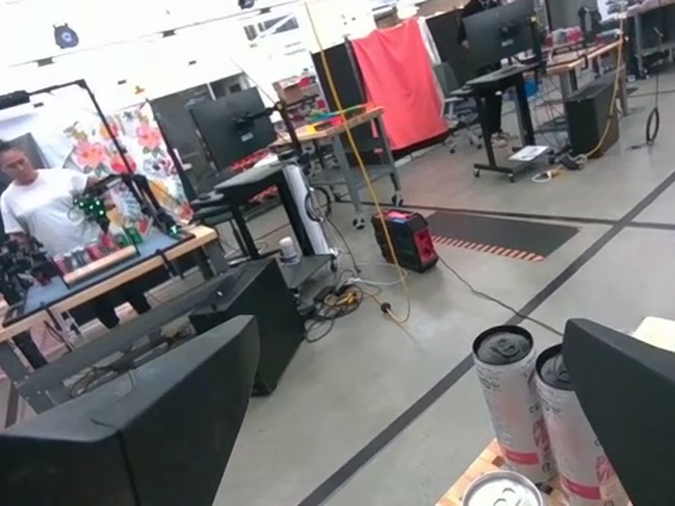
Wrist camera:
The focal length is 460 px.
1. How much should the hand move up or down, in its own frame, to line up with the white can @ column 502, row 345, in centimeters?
The gripper should go 15.8 centimeters down.
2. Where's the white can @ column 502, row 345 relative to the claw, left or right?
Pretty sure it's right.
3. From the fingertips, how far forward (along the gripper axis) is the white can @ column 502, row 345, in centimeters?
Looks like 26.2 centimeters.
